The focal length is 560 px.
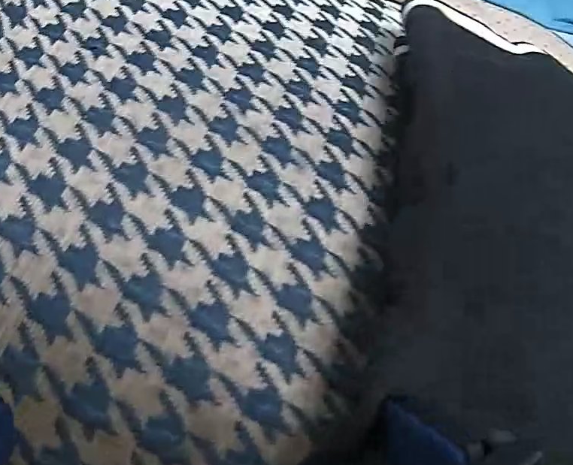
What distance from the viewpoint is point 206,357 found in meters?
0.177

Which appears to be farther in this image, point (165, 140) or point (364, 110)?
point (364, 110)

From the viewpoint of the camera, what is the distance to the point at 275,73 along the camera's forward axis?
277mm

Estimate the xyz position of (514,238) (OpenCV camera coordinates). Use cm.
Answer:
(10.0, 0.1, 23.0)

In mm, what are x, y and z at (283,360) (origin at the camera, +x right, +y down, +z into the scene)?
(0, 43, 186)

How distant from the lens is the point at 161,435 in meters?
0.156

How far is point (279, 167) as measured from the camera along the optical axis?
239mm

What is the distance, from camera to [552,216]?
25.0 centimetres

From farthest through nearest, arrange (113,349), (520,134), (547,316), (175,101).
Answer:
(520,134) → (175,101) → (547,316) → (113,349)

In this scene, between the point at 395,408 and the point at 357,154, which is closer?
the point at 395,408

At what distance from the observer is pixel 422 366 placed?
18.9 cm

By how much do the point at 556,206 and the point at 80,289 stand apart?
0.722ft

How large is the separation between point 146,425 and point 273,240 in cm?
8.9

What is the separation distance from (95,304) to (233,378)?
5.2 cm

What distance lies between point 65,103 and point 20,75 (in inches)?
1.17

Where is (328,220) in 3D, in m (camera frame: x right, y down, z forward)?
(0.017, -0.005, 0.230)

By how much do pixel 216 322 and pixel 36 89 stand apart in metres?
0.134

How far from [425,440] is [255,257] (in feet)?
0.348

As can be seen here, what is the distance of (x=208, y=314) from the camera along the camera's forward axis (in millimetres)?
188

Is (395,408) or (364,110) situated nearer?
(395,408)

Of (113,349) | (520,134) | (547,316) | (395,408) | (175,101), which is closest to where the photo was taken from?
(395,408)

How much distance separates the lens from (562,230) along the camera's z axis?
9.77 inches

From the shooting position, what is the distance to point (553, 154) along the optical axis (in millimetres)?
274
